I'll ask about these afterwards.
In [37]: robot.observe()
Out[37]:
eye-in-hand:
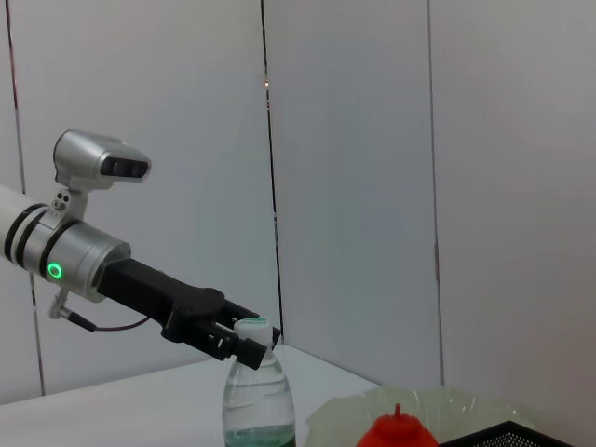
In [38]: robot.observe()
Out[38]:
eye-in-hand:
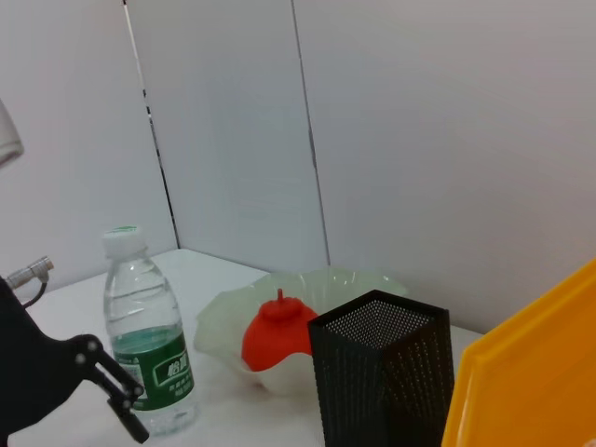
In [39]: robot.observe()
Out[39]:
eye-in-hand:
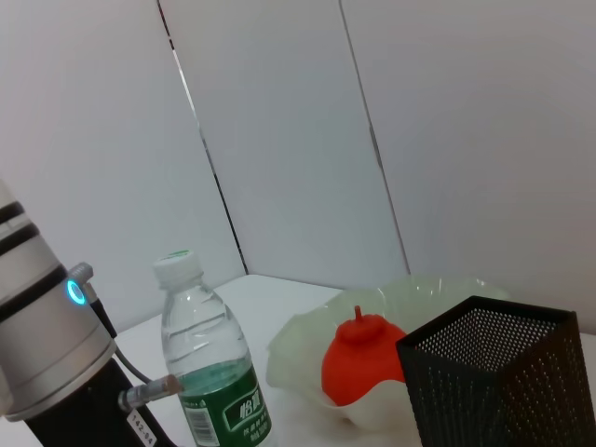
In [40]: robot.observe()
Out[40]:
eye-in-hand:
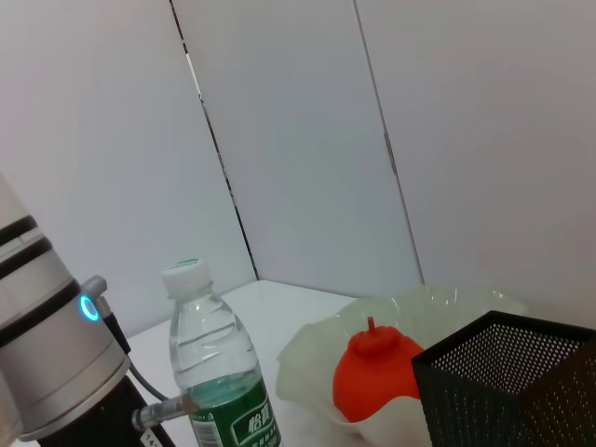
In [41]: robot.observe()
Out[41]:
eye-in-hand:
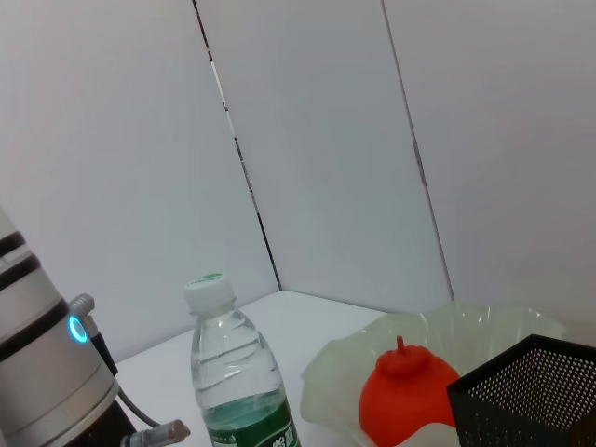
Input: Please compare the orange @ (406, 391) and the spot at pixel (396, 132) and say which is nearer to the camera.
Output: The orange @ (406, 391).
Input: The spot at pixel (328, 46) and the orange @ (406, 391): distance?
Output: ~40.1cm.
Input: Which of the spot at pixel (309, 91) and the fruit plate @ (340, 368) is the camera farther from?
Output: The spot at pixel (309, 91).
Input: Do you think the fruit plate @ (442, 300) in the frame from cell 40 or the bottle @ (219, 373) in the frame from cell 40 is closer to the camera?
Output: The bottle.
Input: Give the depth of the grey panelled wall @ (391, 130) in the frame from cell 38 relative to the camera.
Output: ~58.9cm.
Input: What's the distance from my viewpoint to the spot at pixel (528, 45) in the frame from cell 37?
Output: ~54.8cm.
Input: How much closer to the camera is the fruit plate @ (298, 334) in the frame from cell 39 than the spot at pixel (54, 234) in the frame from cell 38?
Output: 36.8cm.
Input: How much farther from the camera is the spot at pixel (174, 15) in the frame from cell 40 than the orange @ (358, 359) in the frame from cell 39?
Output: 43.6cm.
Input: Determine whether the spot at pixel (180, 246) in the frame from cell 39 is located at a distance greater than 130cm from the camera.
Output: No.
